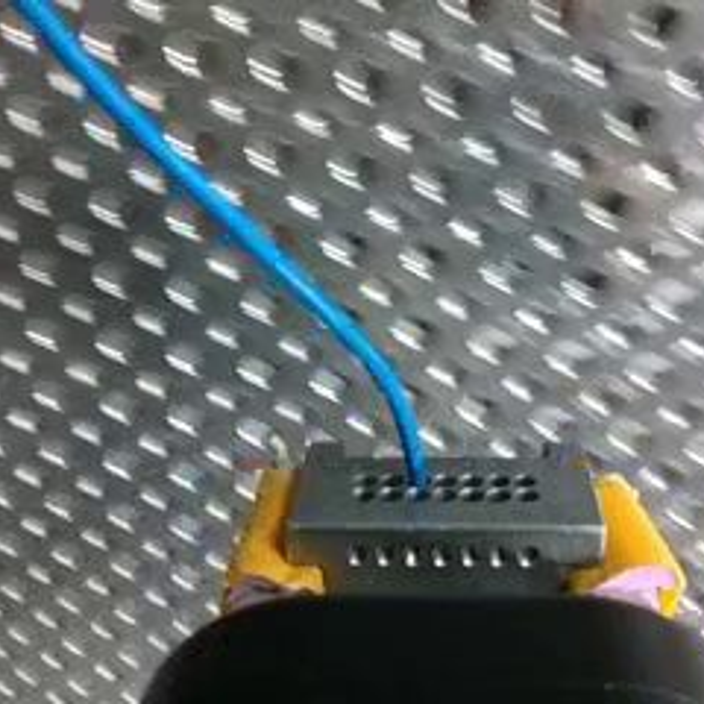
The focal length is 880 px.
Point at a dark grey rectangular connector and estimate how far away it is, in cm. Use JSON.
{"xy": [485, 535], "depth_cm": 11.6}
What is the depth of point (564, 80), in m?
0.19
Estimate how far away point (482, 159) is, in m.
0.20
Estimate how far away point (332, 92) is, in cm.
20.1
